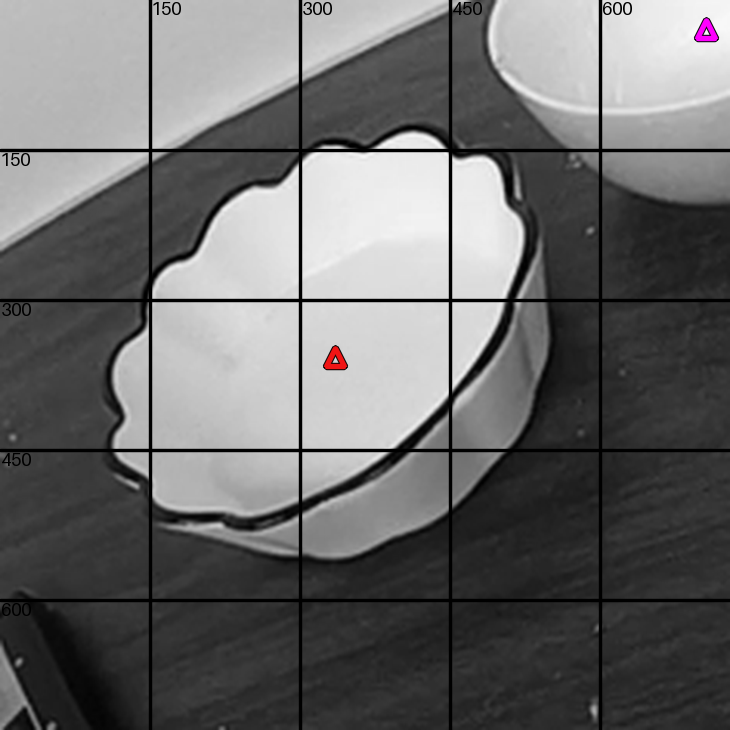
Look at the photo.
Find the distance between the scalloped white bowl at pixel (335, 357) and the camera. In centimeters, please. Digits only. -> 32.6
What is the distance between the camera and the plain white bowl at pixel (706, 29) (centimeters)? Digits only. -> 29.4
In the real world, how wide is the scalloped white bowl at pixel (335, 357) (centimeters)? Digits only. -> 13.2
